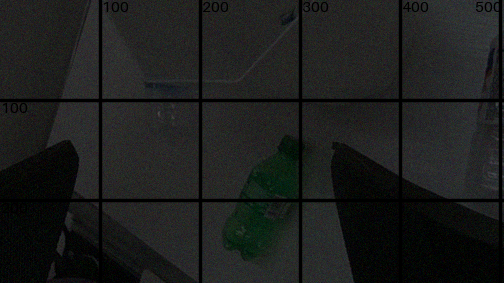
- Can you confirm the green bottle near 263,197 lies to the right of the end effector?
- yep
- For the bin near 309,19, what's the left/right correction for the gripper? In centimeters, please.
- 6.2 centimeters right
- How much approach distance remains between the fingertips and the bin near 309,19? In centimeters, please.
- 13.5 centimeters
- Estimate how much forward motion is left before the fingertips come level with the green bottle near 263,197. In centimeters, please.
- 15.4 centimeters
